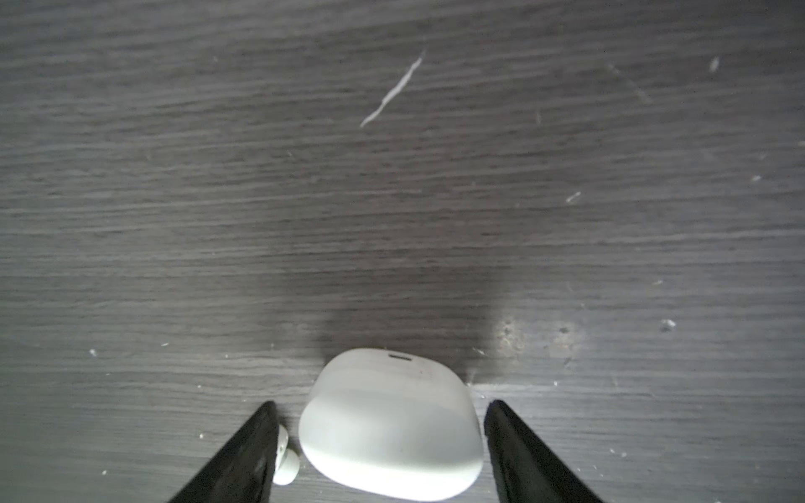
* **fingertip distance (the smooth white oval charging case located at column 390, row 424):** 10 millimetres
